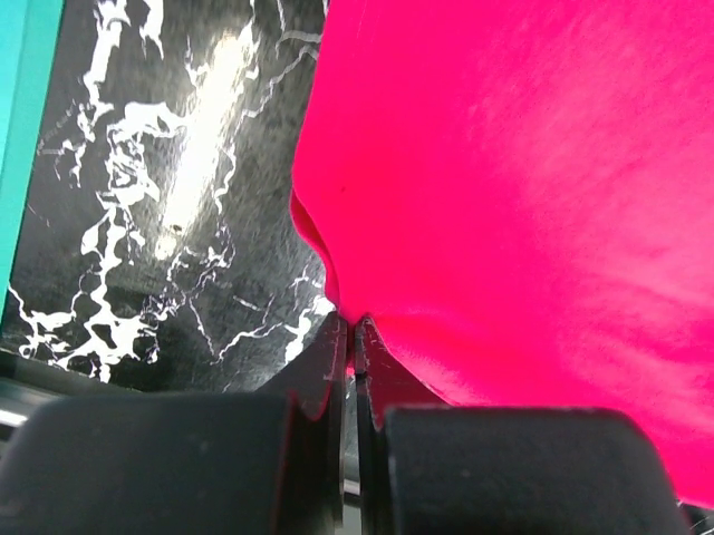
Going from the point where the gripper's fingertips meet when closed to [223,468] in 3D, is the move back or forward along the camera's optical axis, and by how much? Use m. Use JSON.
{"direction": "back", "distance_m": 0.109}

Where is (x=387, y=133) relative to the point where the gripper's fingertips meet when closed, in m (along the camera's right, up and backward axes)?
(0.014, 0.076, -0.029)

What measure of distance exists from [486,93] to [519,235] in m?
0.061

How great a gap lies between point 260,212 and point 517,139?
0.120 meters

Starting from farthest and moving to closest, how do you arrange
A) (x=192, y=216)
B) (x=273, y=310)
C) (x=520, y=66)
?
1. (x=273, y=310)
2. (x=192, y=216)
3. (x=520, y=66)

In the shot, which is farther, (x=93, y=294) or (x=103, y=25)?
(x=93, y=294)

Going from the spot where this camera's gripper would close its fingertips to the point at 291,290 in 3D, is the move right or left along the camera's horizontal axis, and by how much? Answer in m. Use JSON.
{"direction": "left", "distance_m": 0.033}

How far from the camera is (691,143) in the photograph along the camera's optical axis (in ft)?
0.587

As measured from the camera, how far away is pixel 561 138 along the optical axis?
0.181 meters

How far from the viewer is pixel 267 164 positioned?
199 millimetres

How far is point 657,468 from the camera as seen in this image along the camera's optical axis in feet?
0.101

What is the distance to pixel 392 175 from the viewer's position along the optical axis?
18.2 centimetres

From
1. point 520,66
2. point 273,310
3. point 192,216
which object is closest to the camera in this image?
point 520,66

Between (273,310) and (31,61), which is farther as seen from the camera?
(273,310)

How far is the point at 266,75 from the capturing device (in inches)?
7.22

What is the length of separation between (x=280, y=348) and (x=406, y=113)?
0.464ft

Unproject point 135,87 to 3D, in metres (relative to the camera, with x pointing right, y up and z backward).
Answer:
(-0.094, 0.078, -0.182)

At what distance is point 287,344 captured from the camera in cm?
24.2

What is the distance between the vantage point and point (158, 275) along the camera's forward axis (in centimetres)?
22.0

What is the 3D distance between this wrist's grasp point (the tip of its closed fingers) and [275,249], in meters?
0.085

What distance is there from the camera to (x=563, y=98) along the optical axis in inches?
6.93

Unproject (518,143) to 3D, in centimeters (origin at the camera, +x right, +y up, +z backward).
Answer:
(6.7, 5.4, -18.1)

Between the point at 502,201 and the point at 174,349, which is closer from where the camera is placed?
the point at 502,201

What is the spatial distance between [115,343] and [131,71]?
140 mm

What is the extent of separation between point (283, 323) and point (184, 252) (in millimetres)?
63

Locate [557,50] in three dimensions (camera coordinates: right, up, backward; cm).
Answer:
(7.8, 8.7, -16.9)

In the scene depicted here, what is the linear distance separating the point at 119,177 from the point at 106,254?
0.134 ft
